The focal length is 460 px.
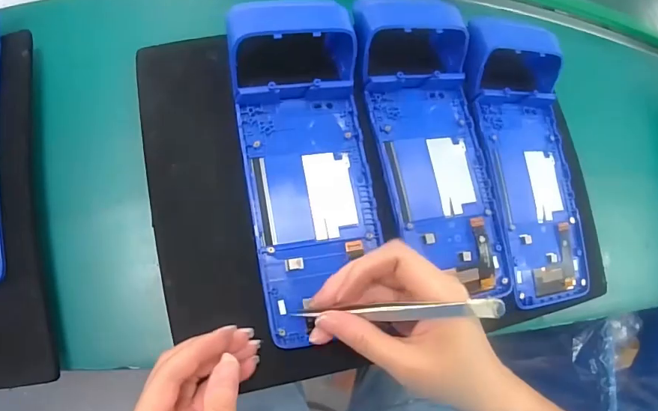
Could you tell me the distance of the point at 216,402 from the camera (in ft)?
0.682

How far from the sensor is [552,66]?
34.4 centimetres

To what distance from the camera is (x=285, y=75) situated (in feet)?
1.084

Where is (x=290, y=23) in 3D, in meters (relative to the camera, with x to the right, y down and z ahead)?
(-0.023, -0.117, 0.278)

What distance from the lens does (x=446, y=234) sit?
12.21 inches

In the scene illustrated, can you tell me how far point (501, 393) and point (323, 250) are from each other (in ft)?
0.457

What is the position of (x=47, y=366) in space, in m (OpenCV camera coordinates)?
(-0.168, 0.092, 0.225)

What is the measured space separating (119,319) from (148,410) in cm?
7.9

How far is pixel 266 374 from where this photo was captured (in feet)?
0.926

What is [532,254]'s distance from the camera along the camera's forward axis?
1.057ft

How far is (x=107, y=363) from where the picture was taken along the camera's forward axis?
9.88 inches

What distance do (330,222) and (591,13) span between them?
0.430 meters

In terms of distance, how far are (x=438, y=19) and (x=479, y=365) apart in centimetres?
23.3

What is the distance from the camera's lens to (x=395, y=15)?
0.301m

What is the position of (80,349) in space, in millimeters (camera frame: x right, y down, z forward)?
(-157, 88, 251)

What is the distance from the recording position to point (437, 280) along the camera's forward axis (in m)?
0.234
